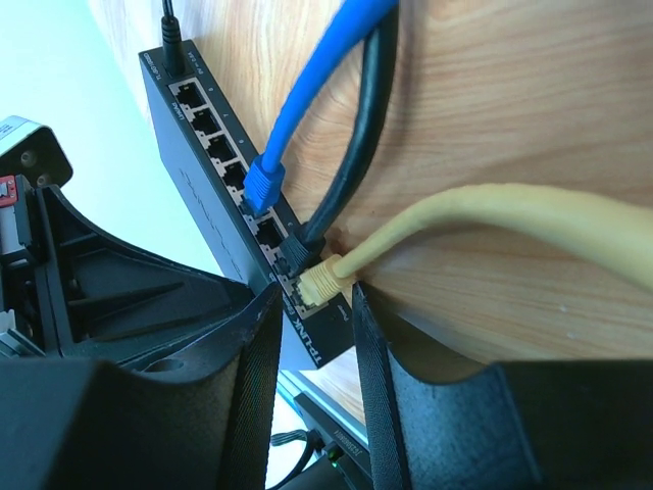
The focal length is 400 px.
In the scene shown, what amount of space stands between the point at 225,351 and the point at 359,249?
0.167 ft

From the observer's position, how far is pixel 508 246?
7.7cm

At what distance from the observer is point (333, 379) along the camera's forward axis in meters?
0.24

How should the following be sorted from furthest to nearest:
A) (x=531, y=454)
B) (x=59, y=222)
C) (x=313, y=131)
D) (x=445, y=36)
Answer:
(x=59, y=222) → (x=313, y=131) → (x=445, y=36) → (x=531, y=454)

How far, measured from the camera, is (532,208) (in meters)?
0.06

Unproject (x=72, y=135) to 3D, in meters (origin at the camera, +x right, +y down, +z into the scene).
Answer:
(-0.281, -0.122, 0.441)

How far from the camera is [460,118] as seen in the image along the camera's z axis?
7.3 cm

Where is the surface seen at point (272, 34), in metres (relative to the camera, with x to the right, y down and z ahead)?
(-0.015, -0.063, 0.119)

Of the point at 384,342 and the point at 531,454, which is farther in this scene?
the point at 384,342

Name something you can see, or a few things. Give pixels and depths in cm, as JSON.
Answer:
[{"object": "flat matte-black switch box", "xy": [219, 193], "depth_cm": 16.6}, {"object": "small yellow plug", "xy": [319, 281], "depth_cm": 14.0}]

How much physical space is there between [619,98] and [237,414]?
73 millimetres

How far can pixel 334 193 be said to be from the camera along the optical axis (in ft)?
0.32

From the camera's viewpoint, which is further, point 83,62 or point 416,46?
point 83,62

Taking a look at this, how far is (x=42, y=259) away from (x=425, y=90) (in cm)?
18.0

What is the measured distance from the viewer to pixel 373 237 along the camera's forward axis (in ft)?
0.36

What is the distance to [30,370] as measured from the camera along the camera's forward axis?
1.36 inches

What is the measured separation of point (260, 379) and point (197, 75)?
0.471 feet

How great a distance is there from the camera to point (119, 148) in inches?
18.09
